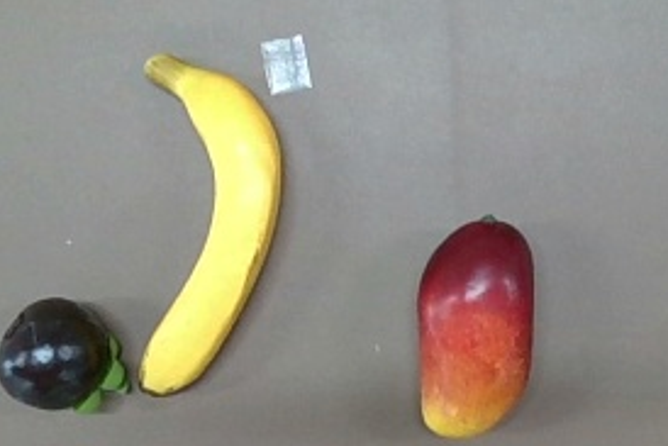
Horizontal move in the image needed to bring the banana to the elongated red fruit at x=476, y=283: right.
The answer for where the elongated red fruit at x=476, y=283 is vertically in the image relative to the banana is down.
